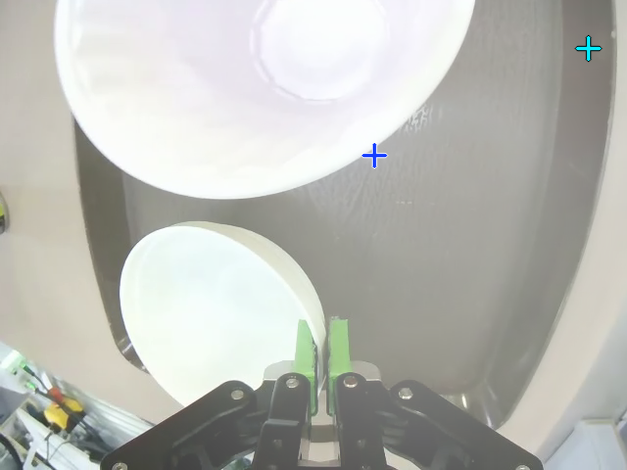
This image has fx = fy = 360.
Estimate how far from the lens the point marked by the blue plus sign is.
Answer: 0.172 m
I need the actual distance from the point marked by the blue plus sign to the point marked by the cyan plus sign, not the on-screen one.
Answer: 0.125 m
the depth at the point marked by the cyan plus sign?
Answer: 0.115 m
